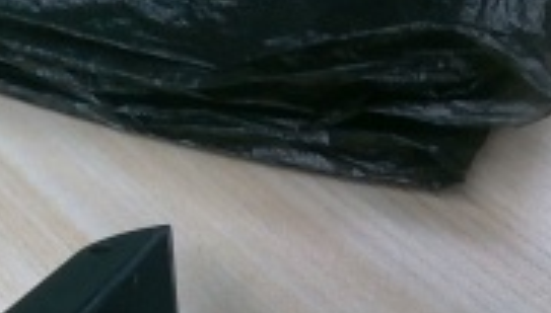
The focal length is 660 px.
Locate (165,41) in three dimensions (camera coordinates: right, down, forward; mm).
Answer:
(-19, -20, 124)

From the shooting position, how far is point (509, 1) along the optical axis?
0.316 feet

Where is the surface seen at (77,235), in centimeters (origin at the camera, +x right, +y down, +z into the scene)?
(-3.4, 1.4, 12.2)

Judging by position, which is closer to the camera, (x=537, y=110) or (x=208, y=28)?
(x=537, y=110)

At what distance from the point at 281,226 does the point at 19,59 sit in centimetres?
5.8

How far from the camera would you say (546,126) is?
11.7 cm

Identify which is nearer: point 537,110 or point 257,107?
point 537,110

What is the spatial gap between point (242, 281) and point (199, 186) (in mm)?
21

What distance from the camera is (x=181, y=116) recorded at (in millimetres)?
128

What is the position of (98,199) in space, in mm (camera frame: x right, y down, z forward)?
(-31, 8, 125)

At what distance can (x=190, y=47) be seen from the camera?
123mm

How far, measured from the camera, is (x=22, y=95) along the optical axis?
13.6 cm

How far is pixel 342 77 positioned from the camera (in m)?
0.112

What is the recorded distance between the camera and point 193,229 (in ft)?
0.397

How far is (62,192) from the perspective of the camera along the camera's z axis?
12.6 centimetres

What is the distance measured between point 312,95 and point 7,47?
0.058m

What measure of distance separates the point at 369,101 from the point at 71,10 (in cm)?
5.7

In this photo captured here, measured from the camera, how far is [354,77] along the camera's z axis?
111 millimetres

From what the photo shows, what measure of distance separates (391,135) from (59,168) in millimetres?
61

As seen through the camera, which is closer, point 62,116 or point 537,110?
point 537,110

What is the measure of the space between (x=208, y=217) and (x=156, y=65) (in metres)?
0.029
